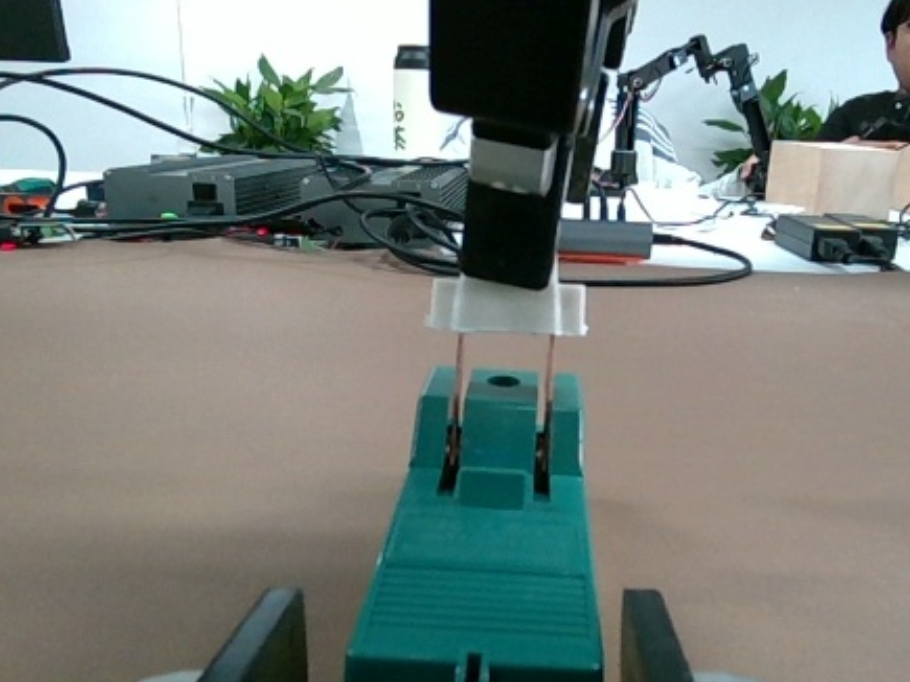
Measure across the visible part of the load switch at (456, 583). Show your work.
Physical size ≈ 4.2 cm
Opposite edges: (370, 581), (596, 588)
Size in pixels = √((596 - 370)² + (588 - 581)²) = 226 px
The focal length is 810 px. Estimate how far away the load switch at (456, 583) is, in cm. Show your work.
Depth = focal length × physical size / size in pixels = 810 × 4.2 / 226 = 15.1 cm
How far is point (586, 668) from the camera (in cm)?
13.2
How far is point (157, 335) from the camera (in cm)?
40.6
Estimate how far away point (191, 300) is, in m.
0.48
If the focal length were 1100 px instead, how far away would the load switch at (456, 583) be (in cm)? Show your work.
Depth = focal length × physical size / size in pixels = 1100 × 4.2 / 226 = 20.4 cm
